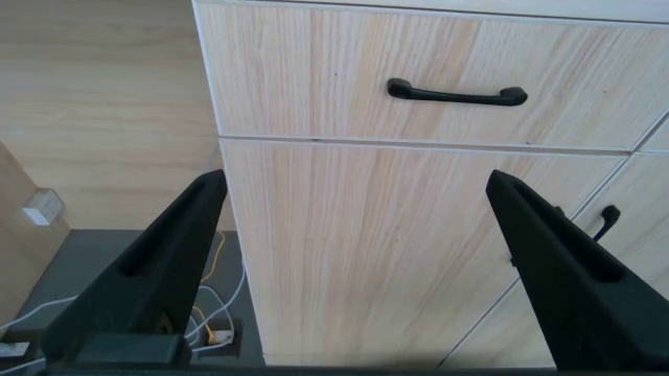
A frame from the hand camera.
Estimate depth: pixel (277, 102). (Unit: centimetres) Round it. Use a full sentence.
Pixel (277, 102) lies at roughly 32 centimetres from the camera.
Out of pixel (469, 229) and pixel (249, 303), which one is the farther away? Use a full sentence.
As for pixel (469, 229) and pixel (249, 303), the farther away is pixel (249, 303).
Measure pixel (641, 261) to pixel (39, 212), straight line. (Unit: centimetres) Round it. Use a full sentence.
The vector from pixel (641, 261) to pixel (39, 212) has a length of 138 centimetres.
